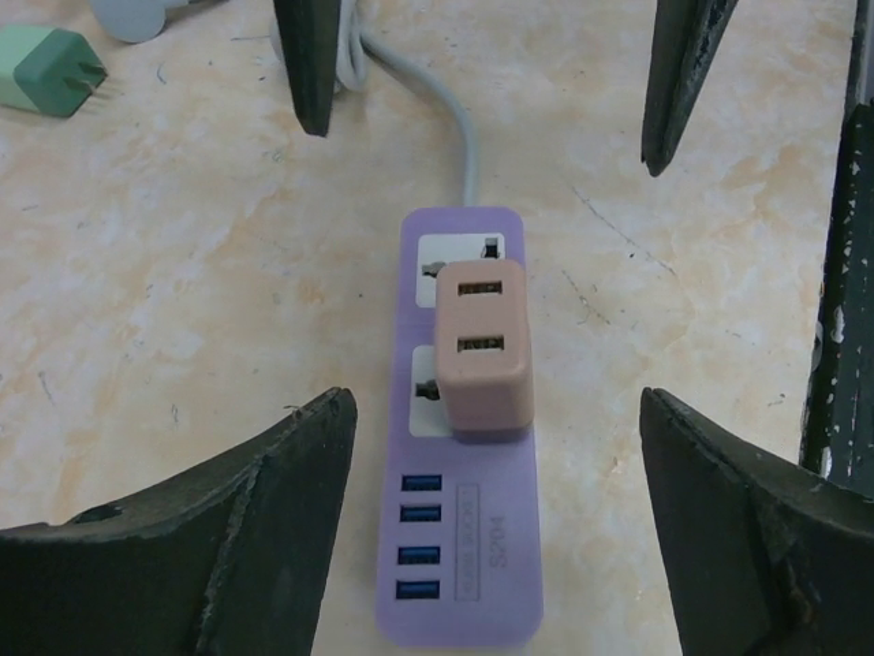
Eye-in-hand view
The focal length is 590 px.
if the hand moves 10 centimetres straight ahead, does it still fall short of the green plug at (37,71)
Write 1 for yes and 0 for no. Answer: 1
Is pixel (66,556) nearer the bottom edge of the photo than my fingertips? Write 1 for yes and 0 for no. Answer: 1.
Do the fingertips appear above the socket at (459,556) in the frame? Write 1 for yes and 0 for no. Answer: 1.
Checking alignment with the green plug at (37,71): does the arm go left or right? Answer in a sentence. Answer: Measured against the claw, the green plug at (37,71) lies left.
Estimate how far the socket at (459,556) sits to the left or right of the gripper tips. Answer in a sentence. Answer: The side-to-side move that centers the gripper on the socket at (459,556) is 1.1 centimetres left.
